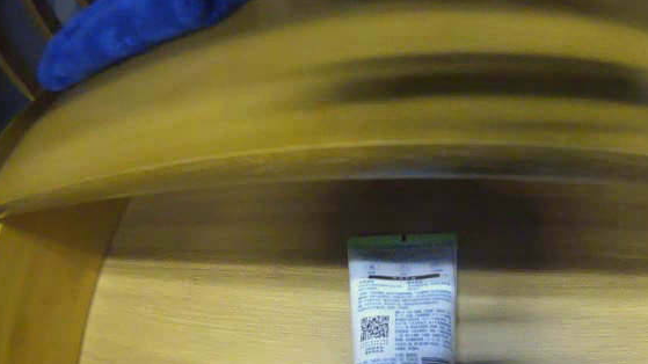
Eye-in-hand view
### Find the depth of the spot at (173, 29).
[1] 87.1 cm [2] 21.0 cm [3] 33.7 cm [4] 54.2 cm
2

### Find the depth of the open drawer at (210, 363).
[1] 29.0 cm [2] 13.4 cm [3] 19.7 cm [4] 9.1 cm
3

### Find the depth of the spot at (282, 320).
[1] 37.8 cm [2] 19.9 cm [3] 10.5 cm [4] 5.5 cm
2

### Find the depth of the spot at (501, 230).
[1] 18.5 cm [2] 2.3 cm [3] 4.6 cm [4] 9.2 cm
1

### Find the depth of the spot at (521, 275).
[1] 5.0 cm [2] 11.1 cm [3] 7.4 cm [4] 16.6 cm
4

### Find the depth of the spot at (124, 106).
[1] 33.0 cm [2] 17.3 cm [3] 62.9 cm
2

